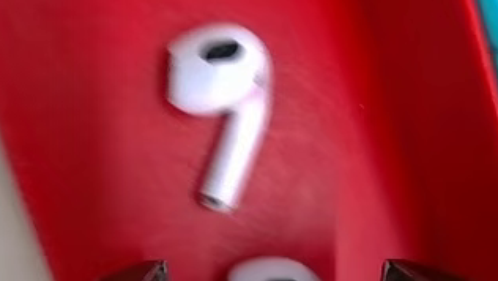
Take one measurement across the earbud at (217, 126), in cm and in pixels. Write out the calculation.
Physical span: about 3.6 cm
Edges: (214, 209), (221, 24)
Span in pixels = sqrt((221 - 214)^2 + (209 - 24)^2) = 185 px
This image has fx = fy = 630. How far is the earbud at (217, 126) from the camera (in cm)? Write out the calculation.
Depth = focal length * physical span / span in pixels = 630 * 3.6 / 185 = 12.3 cm
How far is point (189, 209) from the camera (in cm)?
12.4
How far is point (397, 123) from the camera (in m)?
0.133
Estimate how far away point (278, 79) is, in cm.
12.7
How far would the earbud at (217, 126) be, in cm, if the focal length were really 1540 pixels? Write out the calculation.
Depth = focal length * physical span / span in pixels = 1540 * 3.6 / 185 = 30.0 cm
